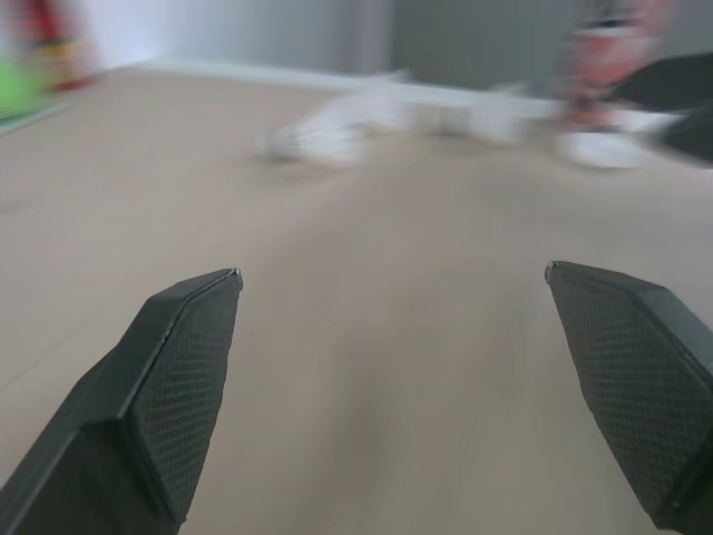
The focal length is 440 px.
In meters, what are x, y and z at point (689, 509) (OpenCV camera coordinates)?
(0.046, 0.034, 0.060)

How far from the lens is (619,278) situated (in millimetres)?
81

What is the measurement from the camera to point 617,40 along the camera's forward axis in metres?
0.417

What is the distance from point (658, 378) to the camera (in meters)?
0.064

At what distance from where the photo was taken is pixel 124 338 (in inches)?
2.57

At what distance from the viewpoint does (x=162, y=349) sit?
0.207 feet

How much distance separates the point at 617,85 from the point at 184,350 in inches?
11.81

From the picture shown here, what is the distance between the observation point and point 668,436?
0.062 m

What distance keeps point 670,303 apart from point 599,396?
21 millimetres

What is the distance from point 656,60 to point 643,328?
27.0 cm

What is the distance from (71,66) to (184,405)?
71.0cm

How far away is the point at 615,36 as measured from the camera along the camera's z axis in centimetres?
41.5

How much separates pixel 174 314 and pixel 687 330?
78mm

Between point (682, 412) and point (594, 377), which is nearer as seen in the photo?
point (682, 412)

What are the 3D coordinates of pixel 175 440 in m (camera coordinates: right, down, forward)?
(-0.027, 0.026, 0.065)

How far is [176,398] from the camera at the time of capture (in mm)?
66

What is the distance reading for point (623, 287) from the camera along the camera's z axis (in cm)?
7.4

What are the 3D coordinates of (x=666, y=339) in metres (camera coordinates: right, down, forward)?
(0.045, 0.011, 0.063)
